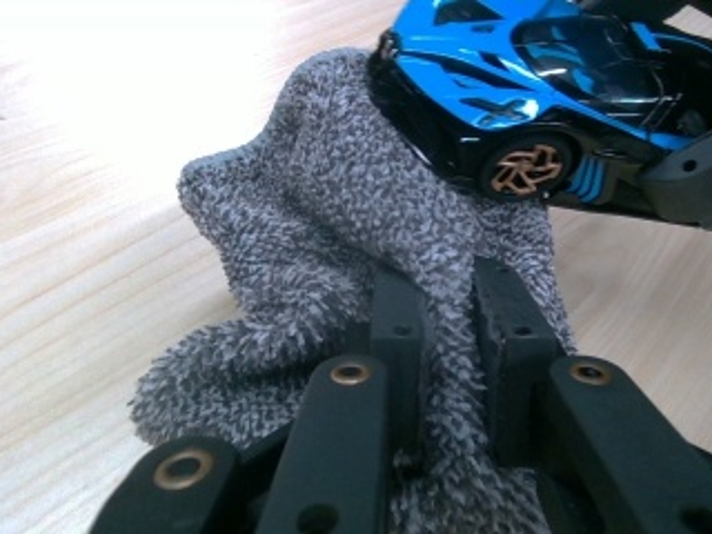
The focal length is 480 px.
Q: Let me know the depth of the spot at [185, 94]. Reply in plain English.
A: In camera coordinates, the spot at [185, 94] has a depth of 25.5 centimetres.
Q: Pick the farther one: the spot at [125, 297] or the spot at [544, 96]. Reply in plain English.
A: Between the spot at [125, 297] and the spot at [544, 96], the object deeper in the scene is the spot at [125, 297].
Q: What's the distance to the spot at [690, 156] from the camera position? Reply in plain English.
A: The estimated depth of the spot at [690, 156] from the camera is 10.3 centimetres.
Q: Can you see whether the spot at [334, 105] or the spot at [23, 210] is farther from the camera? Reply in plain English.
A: Of the spot at [334, 105] and the spot at [23, 210], the one with the larger depth is the spot at [23, 210].
